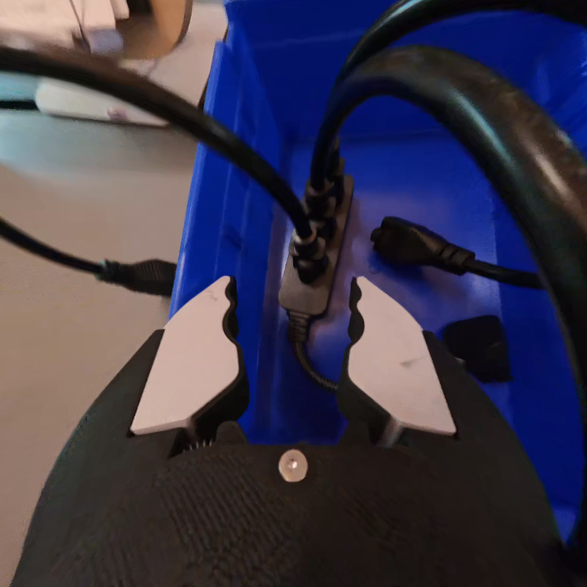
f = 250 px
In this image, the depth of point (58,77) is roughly 5.6 centimeters.
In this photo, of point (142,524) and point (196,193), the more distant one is point (196,193).
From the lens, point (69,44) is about 16.2 centimeters away.
